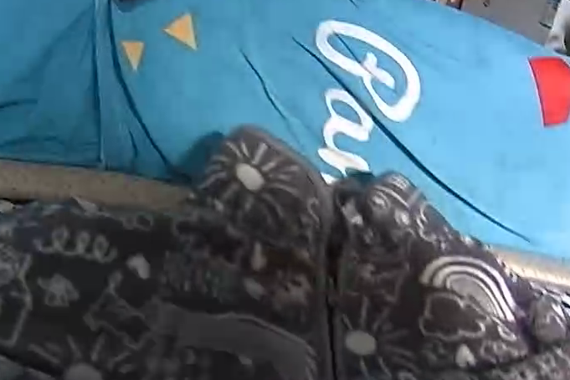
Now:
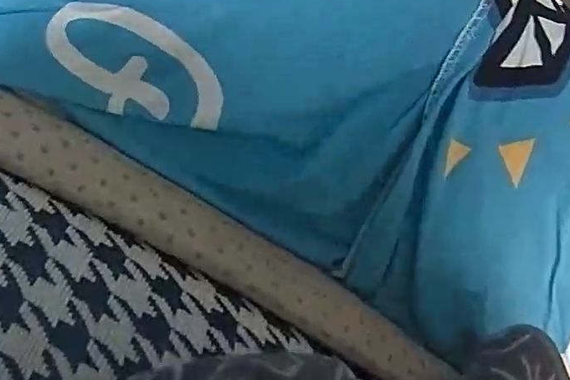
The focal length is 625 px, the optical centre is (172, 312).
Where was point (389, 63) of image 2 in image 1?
[60, 20]
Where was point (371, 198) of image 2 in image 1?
[93, 106]
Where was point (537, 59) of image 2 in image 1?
out of view
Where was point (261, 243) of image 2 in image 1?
[35, 166]
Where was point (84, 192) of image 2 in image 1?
out of view
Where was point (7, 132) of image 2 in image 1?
out of view
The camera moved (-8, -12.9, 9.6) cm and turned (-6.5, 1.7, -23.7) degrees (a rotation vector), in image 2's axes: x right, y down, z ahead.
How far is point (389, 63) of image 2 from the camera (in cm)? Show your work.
Match in image 1: (60, 20)
Lens distortion: too large to triangulate
Estimated depth: about 22.5 cm
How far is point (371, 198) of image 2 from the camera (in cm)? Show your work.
Match in image 1: (93, 106)
Lens distortion: too large to triangulate
Estimated depth: about 25.4 cm
